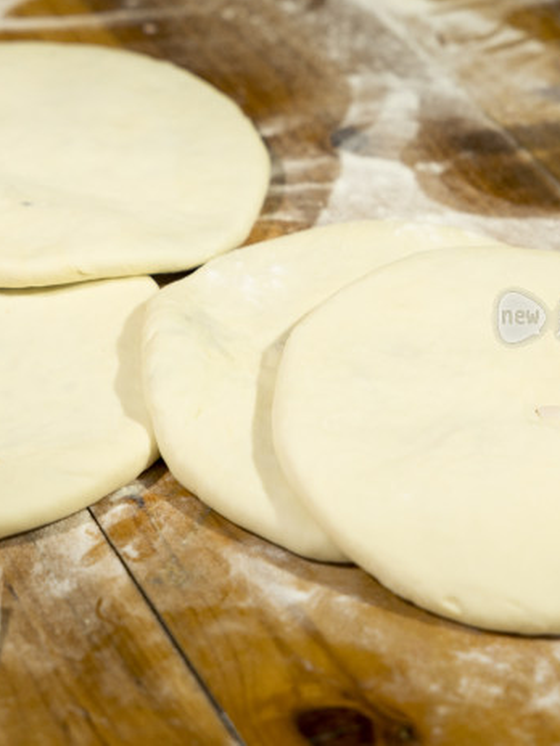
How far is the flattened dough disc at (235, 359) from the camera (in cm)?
88.8
